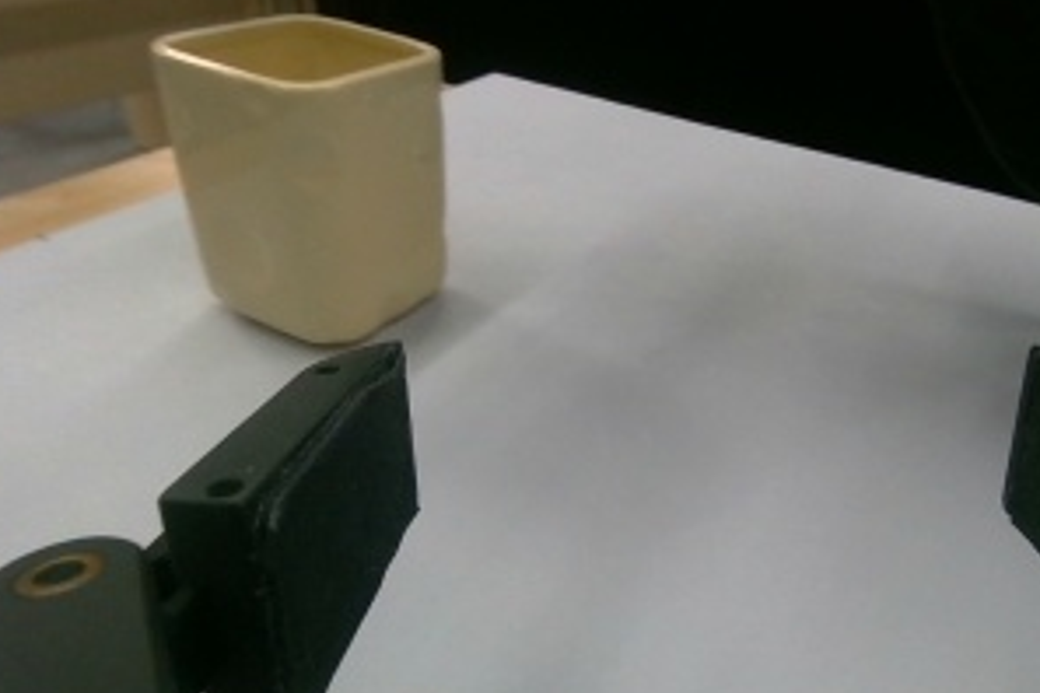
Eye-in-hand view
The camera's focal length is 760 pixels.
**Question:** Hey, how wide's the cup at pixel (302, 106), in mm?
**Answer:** 98 millimeters

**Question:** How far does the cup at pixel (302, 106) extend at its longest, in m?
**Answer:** 0.137 meters

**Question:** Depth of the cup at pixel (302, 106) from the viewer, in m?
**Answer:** 0.255 meters

